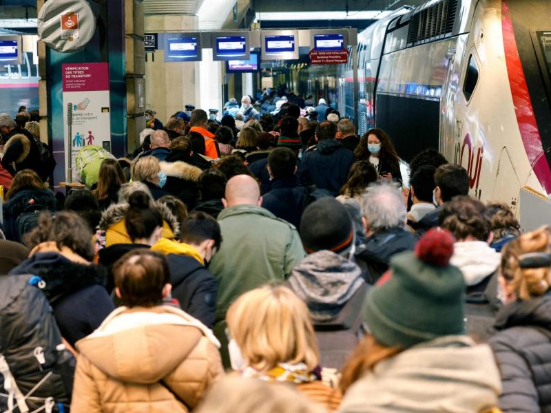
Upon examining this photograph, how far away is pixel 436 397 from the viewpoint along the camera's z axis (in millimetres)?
2474

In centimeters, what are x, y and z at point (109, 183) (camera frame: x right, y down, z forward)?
(-138, -19, 827)

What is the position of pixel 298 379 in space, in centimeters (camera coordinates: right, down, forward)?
(8, 57, 328)

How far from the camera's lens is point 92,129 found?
12885 millimetres

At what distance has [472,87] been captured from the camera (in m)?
11.1

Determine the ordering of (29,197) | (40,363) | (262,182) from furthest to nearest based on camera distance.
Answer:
(262,182), (29,197), (40,363)

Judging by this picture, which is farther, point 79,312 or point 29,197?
point 29,197

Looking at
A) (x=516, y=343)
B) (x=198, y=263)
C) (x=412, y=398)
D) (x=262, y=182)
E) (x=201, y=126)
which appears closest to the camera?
(x=412, y=398)

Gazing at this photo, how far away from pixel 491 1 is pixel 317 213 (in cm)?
677

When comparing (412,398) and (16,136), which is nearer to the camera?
(412,398)

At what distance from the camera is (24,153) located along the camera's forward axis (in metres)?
11.6

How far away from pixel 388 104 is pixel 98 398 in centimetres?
1659

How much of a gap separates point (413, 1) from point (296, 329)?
41738 mm

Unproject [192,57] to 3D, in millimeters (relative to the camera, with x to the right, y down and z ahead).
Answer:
(-2537, -4559, 30385)

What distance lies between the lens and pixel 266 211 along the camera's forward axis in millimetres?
6105

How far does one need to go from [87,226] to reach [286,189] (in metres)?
3.20

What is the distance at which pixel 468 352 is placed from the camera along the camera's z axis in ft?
8.56

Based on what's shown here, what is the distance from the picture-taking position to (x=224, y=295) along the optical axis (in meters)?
5.79

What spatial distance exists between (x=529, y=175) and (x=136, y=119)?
770cm

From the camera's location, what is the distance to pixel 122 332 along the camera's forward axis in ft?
12.5

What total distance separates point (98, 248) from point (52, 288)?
2.18 meters

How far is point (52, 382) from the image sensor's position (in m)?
4.41

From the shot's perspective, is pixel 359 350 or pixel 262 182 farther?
pixel 262 182
